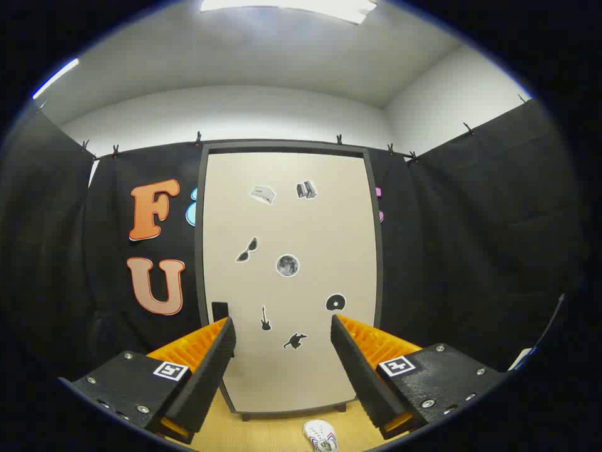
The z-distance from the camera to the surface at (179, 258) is 71.5 cm.
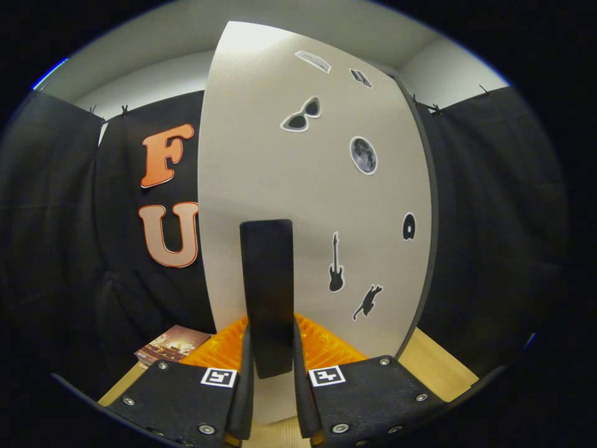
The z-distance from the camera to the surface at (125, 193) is 61.5 cm.
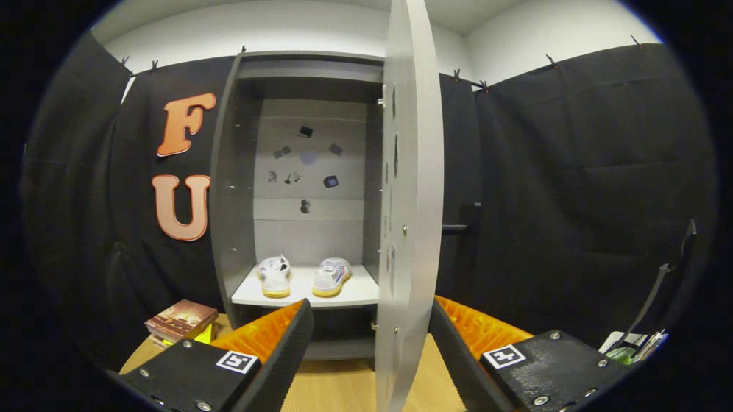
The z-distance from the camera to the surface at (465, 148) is 108.7 cm.
